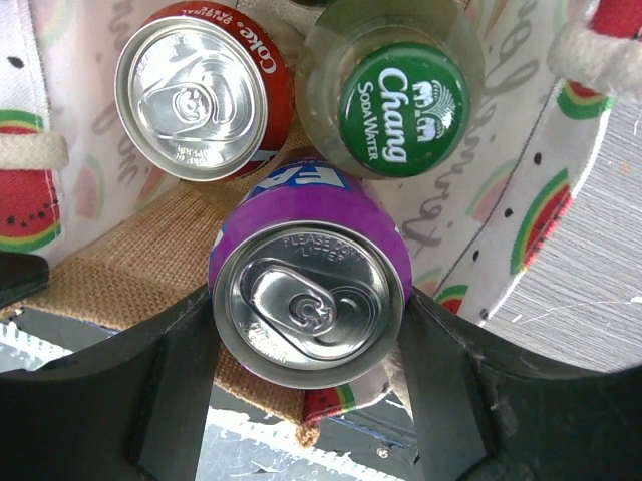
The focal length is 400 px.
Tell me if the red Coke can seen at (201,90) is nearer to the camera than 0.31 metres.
Yep.
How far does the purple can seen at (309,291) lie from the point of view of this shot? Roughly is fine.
0.11 metres.
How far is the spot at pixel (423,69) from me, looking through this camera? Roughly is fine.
0.08 metres.
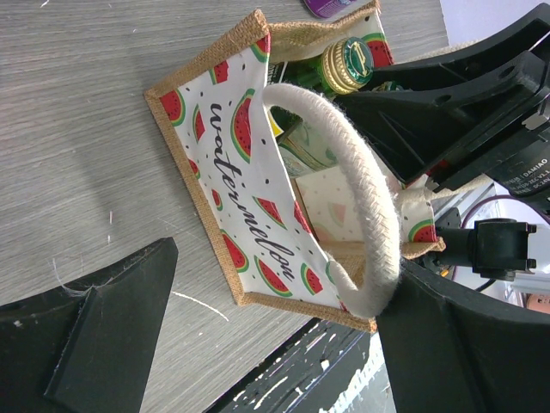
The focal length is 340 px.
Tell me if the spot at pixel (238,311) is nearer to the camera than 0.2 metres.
Nope.
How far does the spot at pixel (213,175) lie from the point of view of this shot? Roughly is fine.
0.27 metres.
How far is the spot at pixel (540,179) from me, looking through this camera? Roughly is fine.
0.19 metres.
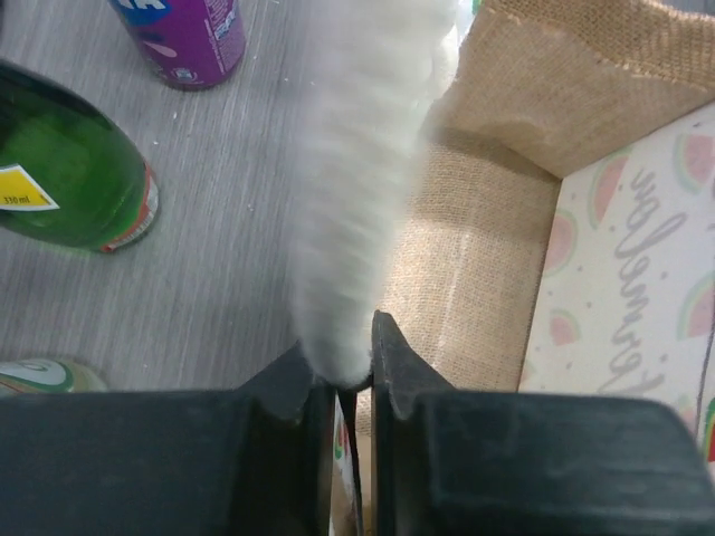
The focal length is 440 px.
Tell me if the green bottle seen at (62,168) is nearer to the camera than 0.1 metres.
Nope.
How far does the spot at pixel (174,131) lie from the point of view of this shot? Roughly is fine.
0.27 metres.
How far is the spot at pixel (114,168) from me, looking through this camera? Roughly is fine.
0.19 metres.
